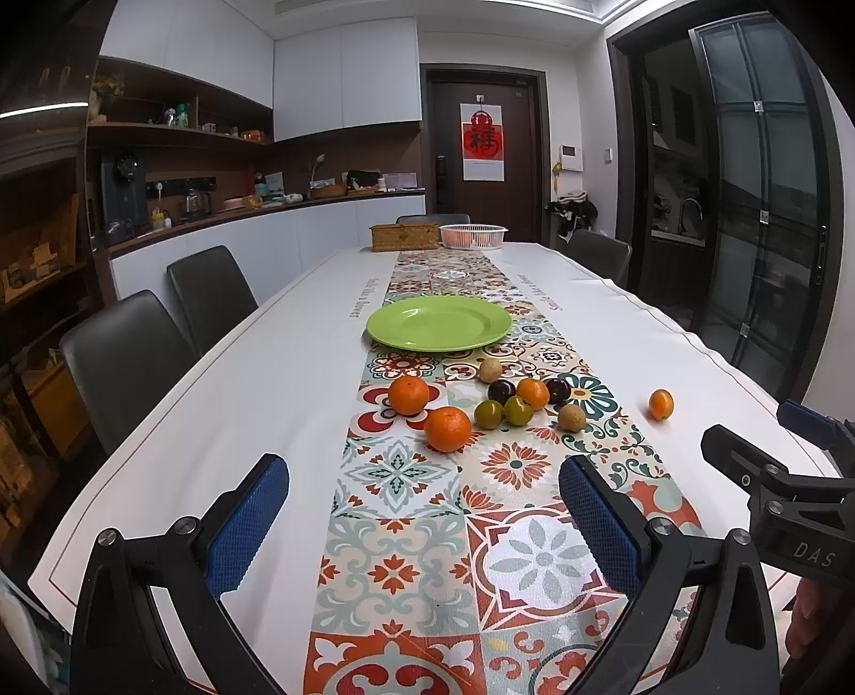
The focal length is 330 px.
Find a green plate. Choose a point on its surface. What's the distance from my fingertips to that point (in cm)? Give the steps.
Where the fingertips would meet: pixel (423, 449), depth ≈ 13.1 cm
Green plate: pixel (420, 324), depth ≈ 52.0 cm
Ahead = object depth − fingertip depth = 52.0 − 13.1 = 38.9 cm
Right of the fingertips ≈ -0.6 cm
Down from the fingertips ≈ -9.6 cm
Straight-line distance = √(ahead² + right² + down²) = √(38.9² + (-0.6)² + (-9.6)²) = 40.1 cm
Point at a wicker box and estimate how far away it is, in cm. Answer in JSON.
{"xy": [411, 235], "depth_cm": 117.4}
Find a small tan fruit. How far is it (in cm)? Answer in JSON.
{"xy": [571, 416], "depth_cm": 28.2}
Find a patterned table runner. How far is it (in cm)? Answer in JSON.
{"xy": [458, 578], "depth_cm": 17.5}
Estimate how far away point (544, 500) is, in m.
0.224
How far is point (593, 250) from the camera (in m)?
0.902
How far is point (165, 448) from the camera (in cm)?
27.6
